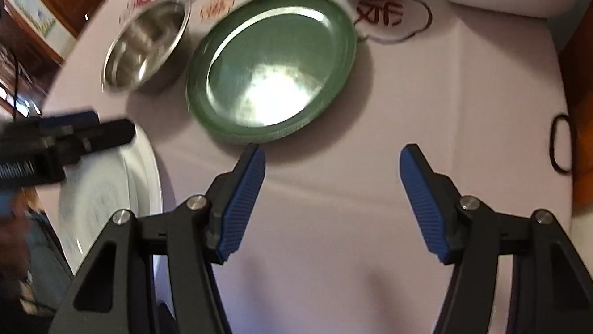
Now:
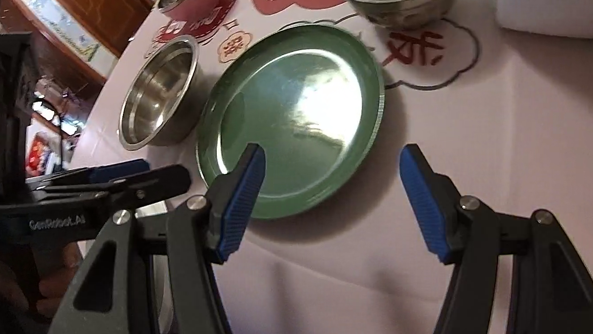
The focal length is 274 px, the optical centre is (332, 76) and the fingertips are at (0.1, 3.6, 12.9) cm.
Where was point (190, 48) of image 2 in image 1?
[181, 5]
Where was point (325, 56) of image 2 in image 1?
[306, 16]
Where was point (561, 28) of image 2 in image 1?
[500, 6]
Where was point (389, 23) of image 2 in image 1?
out of view
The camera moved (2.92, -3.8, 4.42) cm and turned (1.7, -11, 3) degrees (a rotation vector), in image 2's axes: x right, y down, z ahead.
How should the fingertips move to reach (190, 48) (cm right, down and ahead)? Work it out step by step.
In image 1: (181, 5)
Lens distortion: too large to triangulate
Depth ≈ 29.3 cm
Right of the camera ≈ -16.9 cm
Down from the camera ≈ -3.3 cm
Offset = (right, down, depth) - fingertips = (-16.9, -3.3, 29.3) - (0.1, 3.6, 12.9) = (-17.0, -6.9, 16.4) cm
Between the fingers? no
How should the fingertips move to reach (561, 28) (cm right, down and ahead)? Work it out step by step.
In image 1: (500, 6)
Lens distortion: too large to triangulate
Depth ≈ 15.0 cm
Right of the camera ≈ 17.2 cm
Down from the camera ≈ -3.6 cm
Offset = (right, down, depth) - fingertips = (17.2, -3.6, 15.0) - (0.1, 3.6, 12.9) = (17.1, -7.2, 2.1) cm
Between the fingers? no
